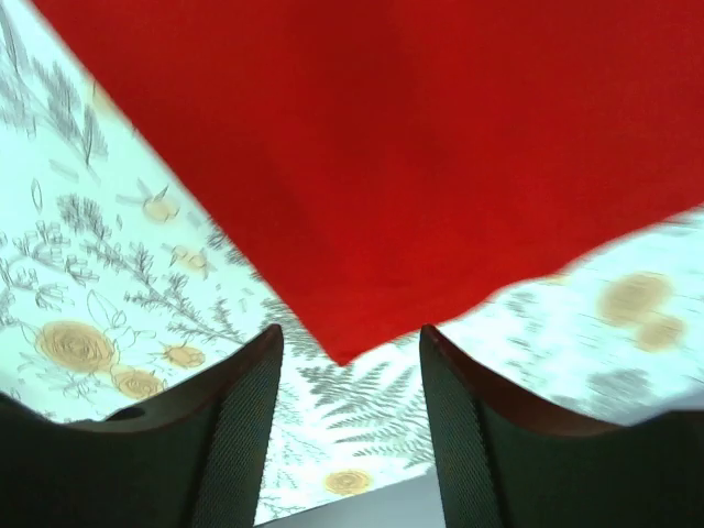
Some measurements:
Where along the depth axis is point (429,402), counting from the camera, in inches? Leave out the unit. 4.8
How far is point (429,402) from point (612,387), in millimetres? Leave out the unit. 224
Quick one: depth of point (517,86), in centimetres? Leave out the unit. 16.3
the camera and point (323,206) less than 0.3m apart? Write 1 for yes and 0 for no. 1
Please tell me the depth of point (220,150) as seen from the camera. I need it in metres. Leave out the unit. 0.171
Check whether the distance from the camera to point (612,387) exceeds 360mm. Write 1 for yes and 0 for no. 0
